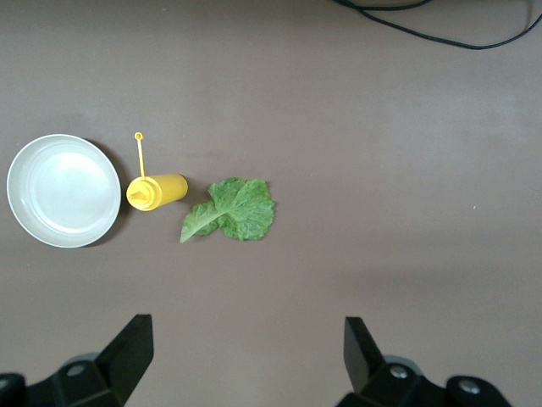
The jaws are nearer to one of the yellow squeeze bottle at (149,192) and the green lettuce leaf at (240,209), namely the yellow squeeze bottle.
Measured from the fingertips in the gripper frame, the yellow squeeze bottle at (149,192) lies 151 mm left, 44 mm up and 280 mm forward.
